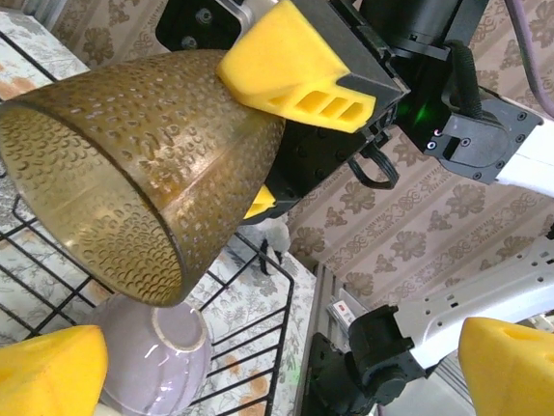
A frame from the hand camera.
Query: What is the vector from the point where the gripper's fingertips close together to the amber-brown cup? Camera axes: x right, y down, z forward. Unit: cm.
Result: (-3.2, -4.4, -0.8)
